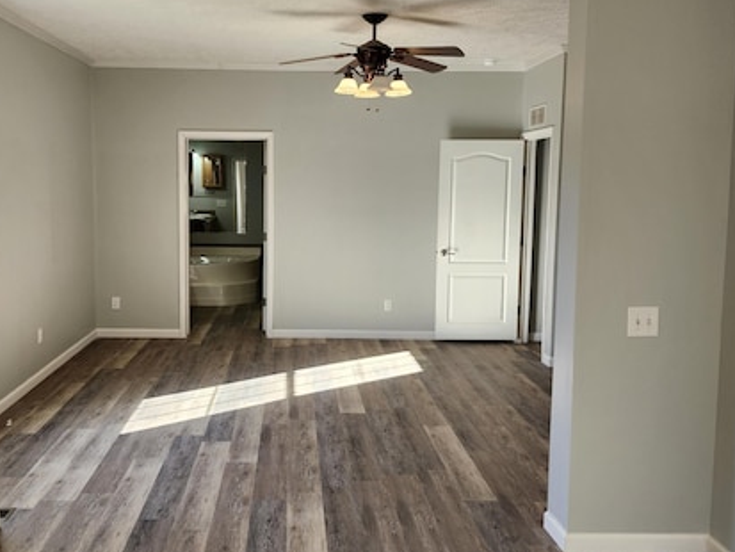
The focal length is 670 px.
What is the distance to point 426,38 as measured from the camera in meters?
5.40

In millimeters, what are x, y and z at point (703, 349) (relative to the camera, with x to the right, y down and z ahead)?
(1397, 307, 2956)

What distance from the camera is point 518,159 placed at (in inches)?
264

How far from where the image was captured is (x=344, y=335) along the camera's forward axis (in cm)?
690

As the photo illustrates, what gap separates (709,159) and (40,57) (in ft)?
15.4

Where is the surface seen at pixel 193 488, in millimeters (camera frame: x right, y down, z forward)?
(-904, 1097, 3383)

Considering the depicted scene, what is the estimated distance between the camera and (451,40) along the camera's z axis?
5.45 metres

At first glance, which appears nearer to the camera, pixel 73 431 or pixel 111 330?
pixel 73 431

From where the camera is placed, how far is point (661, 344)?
2.94m

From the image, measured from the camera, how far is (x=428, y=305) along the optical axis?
6.94m

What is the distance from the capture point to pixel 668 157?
2860 mm

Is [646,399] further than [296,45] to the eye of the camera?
No

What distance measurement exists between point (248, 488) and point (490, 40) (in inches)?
157

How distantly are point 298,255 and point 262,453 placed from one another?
10.3 feet

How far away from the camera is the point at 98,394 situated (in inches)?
192

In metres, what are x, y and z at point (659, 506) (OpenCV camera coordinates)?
(1.24, 0.99, 3.01)

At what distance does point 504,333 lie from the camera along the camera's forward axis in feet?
22.7

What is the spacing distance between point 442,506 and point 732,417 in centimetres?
133

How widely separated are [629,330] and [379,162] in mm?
4154

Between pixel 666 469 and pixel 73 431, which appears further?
pixel 73 431

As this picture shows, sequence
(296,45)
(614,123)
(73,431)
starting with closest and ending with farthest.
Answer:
(614,123)
(73,431)
(296,45)

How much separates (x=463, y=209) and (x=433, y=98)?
3.74 ft

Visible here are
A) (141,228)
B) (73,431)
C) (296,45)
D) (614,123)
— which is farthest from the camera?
(141,228)
